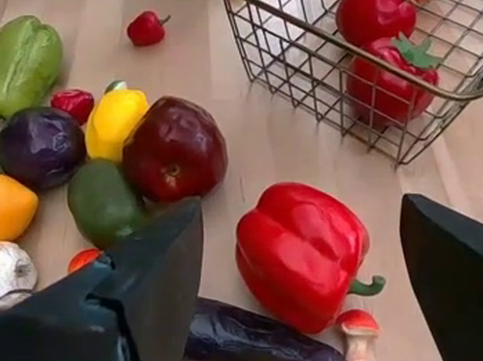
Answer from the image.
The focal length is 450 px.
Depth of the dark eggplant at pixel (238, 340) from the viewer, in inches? 10.5 inches
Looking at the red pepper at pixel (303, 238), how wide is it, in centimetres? 7.9 centimetres
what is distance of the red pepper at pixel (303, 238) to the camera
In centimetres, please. 25.9 centimetres
